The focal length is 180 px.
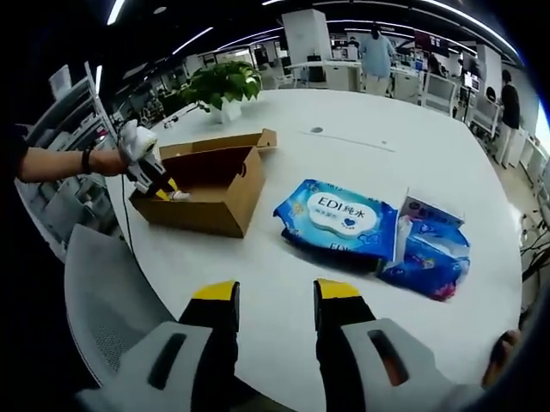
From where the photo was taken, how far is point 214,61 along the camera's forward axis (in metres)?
4.41

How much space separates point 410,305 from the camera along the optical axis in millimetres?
168

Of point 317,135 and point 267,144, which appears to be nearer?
point 267,144

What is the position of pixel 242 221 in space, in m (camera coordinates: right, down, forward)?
(-0.055, 0.031, 0.296)

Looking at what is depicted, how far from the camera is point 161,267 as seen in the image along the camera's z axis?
290 millimetres

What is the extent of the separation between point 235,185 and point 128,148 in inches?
9.25

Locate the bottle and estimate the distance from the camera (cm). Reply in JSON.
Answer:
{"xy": [179, 196], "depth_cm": 34.7}

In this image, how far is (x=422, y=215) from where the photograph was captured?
0.21m

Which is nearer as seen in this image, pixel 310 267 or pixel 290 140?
pixel 310 267

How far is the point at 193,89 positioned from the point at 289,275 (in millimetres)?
765

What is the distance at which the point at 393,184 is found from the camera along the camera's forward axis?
319 millimetres

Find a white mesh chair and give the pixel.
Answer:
[103,300]

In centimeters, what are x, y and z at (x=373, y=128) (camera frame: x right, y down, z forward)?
(31.5, -24.2, 48.9)

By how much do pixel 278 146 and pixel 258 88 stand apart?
15.15 inches

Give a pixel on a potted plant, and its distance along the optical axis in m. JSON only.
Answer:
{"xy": [225, 84], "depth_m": 0.594}

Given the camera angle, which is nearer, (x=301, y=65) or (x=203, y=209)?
(x=203, y=209)

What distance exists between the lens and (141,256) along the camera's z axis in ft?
1.04

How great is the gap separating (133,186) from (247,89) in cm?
61.5

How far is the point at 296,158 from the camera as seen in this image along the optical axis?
43.9 centimetres

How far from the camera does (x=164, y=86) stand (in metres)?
4.16
